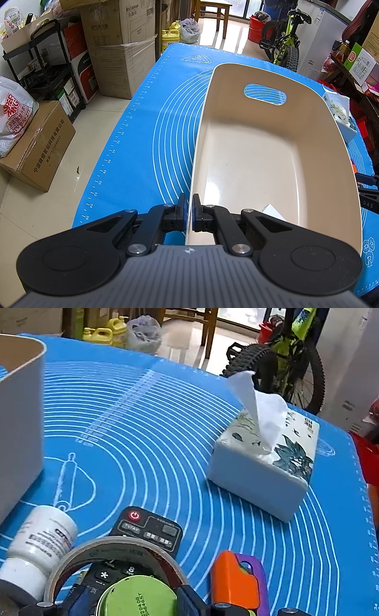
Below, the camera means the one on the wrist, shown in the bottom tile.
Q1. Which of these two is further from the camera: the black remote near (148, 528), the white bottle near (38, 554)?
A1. The black remote lies farther out.

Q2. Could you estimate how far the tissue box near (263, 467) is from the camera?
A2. That's 10.1 inches.

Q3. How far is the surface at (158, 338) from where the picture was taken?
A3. 66.7 inches, roughly.

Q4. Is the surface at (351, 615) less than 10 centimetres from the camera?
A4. nope

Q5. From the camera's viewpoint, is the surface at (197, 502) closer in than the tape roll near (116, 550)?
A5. nope

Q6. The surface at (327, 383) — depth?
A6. It's about 53.9 inches away.

